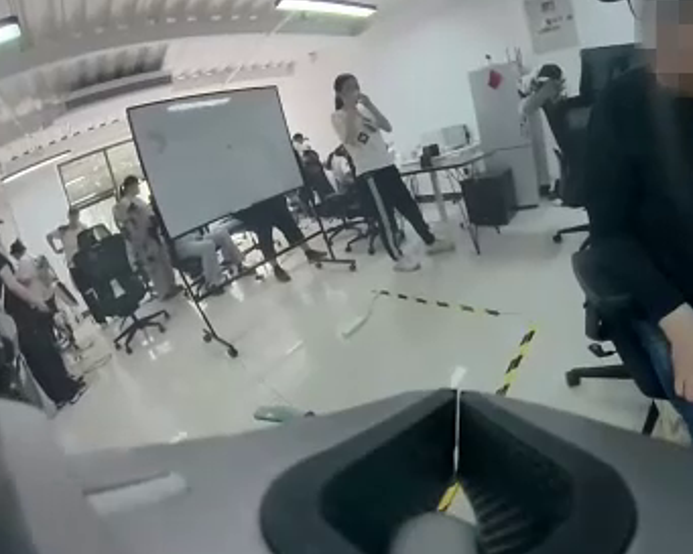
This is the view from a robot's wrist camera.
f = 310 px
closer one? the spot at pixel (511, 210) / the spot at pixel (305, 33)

The spot at pixel (511, 210) sits closer.

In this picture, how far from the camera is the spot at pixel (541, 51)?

The spot at pixel (541, 51) sits about 2.09 m away.

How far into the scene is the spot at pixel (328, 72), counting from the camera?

Approximately 4.63 m.

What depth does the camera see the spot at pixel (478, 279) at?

About 1.89 m from the camera.

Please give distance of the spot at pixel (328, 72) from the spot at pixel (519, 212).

About 3.98 m, straight-line.

